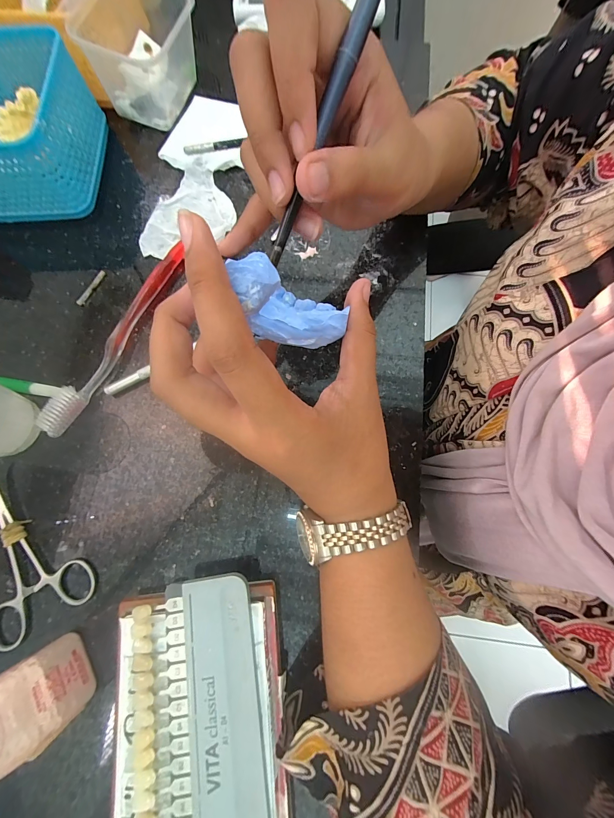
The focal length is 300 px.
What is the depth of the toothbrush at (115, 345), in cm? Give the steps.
Edges: (183, 255), (42, 432)
Physical size across the line of sight ≈ 18.3 cm
Size in the image = √((183 − 42)² + (432 − 255)²) = 226 px
Distance from the camera = focal length × physical size ÷ size in the image = 300 × 18.3 ÷ 226 = 24.3 cm
